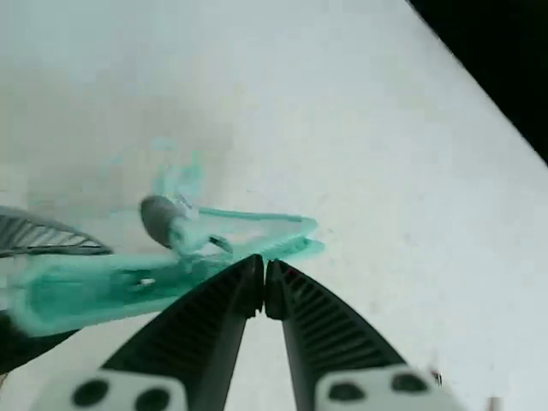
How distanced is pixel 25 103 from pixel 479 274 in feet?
1.407

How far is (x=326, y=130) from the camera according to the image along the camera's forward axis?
362 mm

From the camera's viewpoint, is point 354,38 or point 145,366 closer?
point 145,366

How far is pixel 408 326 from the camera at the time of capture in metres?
0.353

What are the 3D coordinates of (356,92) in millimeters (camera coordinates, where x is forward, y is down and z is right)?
(375, -110, 73)

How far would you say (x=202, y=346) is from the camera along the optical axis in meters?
0.086

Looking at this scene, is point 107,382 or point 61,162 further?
point 61,162

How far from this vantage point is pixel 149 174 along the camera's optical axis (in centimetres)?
32.0

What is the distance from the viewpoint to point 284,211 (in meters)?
0.342

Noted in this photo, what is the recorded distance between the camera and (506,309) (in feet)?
1.239

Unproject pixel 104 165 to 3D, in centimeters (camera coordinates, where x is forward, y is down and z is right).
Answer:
(31.3, -3.2, -14.4)

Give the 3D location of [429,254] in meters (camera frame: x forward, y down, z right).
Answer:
(0.369, 0.047, 0.141)

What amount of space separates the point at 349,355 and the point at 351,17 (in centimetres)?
37.5

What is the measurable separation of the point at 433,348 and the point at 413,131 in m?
0.206

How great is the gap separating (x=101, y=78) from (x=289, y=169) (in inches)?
6.93

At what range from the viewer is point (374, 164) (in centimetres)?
36.9

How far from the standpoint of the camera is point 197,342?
0.287 ft

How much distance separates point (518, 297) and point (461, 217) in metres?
0.097

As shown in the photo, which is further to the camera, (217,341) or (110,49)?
(110,49)

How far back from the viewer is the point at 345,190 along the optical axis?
1.177 ft

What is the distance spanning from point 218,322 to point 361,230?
277 mm
